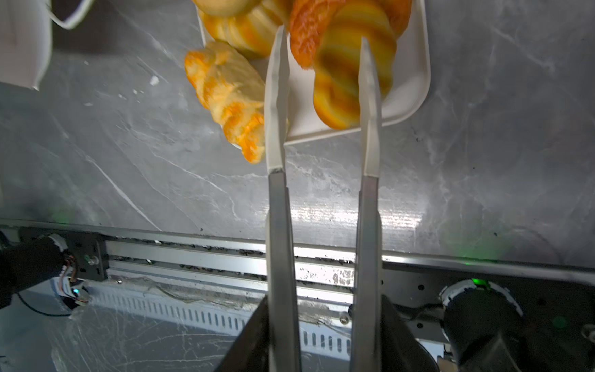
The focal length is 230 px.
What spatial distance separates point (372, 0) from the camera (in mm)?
162

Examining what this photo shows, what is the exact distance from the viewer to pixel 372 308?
7.5 centimetres

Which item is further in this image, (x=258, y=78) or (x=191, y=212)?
(x=191, y=212)

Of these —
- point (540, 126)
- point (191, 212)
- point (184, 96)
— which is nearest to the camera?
point (540, 126)

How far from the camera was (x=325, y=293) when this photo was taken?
0.890 feet

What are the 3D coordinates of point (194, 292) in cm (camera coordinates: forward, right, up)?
(34.5, -14.0, -13.8)

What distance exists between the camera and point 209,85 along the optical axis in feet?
0.67

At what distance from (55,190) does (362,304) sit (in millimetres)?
539

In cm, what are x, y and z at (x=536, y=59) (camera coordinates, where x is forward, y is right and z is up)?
(16.1, 19.5, 9.8)

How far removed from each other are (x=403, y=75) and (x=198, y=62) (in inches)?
7.21

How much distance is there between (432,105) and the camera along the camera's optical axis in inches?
7.73

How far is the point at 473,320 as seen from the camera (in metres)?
0.17

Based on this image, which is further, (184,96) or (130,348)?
(130,348)

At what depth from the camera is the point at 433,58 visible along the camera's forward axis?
18.9cm

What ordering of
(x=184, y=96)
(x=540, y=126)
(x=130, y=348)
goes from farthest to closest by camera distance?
(x=130, y=348)
(x=184, y=96)
(x=540, y=126)

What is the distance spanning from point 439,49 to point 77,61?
461 mm

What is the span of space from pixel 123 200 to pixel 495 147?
1.546ft

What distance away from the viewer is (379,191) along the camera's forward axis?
0.23m

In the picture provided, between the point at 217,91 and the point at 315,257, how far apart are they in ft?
0.63

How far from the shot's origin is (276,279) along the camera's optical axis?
8.0 cm

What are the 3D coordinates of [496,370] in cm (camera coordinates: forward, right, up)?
(11.3, 10.5, -9.2)

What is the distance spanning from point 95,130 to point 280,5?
0.33 metres

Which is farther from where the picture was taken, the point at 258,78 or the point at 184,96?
the point at 184,96
